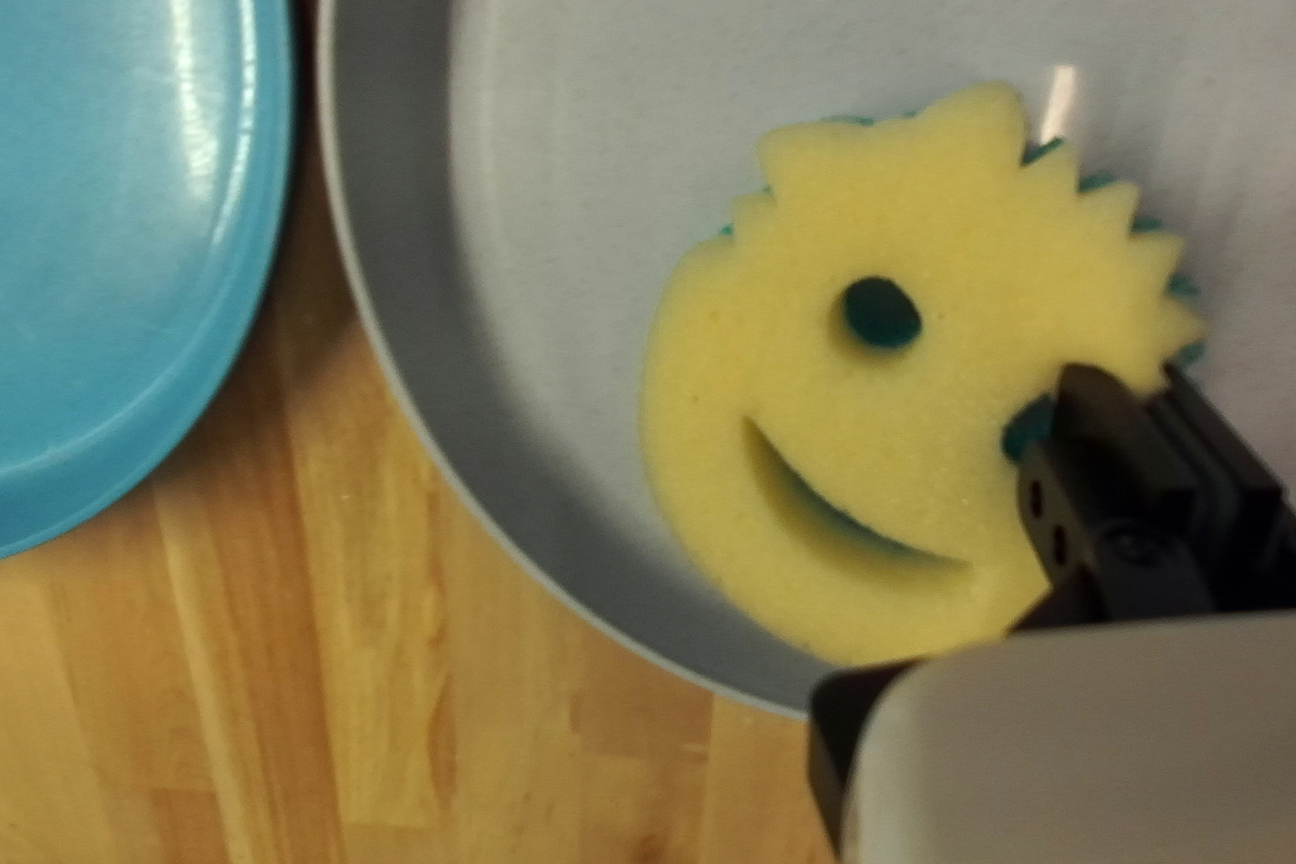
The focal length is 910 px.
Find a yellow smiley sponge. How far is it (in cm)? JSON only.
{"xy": [874, 322], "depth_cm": 16.6}
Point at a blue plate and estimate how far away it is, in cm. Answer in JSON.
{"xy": [110, 87], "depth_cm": 17.8}
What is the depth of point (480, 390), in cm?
19.3
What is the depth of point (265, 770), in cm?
25.8
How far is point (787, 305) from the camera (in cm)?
15.5
